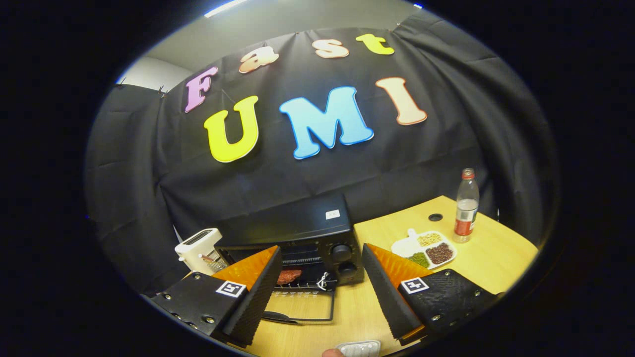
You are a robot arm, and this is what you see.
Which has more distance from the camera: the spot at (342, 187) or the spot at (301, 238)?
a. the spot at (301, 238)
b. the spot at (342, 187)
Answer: b
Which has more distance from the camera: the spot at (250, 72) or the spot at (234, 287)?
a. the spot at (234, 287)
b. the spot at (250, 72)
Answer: b
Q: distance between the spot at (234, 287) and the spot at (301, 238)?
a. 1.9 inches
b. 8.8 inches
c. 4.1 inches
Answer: b
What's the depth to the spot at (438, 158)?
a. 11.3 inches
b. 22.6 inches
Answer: b
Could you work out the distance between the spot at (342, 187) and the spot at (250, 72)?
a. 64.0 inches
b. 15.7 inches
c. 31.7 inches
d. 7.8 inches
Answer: c
